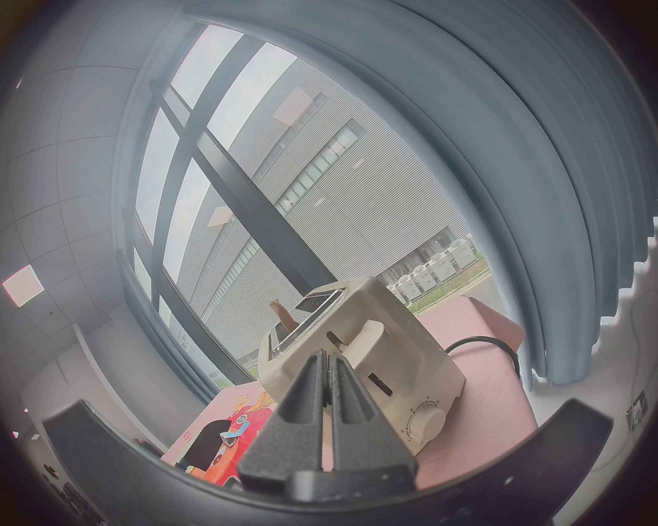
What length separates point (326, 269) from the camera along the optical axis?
69.2 cm

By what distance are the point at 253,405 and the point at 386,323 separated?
53.3 centimetres

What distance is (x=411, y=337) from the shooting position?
124 mm

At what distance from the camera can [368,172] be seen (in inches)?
19.26

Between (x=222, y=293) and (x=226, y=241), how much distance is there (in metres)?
0.386

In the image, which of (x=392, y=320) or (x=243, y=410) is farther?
(x=243, y=410)

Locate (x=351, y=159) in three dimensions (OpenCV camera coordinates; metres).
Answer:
(0.068, -0.310, 0.489)

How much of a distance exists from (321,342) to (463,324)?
0.211 meters

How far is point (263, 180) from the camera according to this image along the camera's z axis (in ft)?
2.040

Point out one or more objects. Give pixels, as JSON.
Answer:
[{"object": "bread", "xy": [283, 317]}, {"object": "lever", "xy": [367, 340]}]

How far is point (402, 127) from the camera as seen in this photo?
300 millimetres

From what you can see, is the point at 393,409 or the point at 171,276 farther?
the point at 171,276

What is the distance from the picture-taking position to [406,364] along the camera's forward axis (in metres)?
0.120

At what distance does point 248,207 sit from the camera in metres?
0.631

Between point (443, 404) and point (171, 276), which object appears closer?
point (443, 404)

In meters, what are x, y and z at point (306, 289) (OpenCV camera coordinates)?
(-0.085, 0.101, 0.666)

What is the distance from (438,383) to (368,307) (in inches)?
3.89

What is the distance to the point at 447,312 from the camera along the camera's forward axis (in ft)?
0.803
